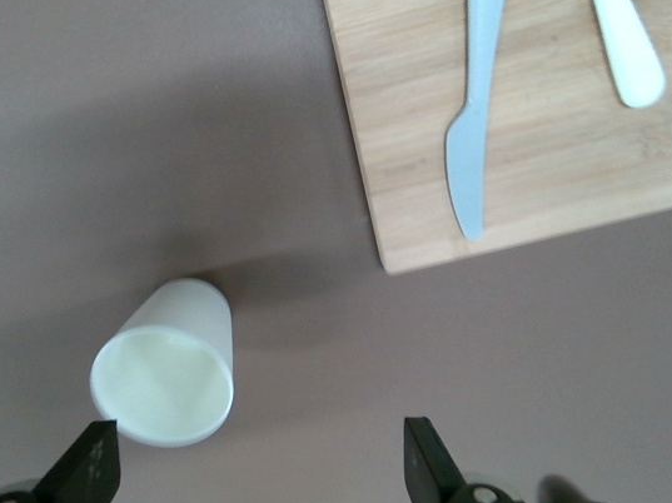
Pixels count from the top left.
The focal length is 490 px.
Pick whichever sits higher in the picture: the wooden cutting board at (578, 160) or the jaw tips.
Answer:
the wooden cutting board at (578, 160)
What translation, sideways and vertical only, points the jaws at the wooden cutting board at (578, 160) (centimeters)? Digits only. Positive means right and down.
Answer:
[18.2, -9.8]
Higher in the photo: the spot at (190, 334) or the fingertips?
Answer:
the spot at (190, 334)
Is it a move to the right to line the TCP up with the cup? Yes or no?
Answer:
no
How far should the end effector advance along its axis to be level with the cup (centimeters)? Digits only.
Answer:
14.1
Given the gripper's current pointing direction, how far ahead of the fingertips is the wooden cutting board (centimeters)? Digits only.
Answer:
13.2
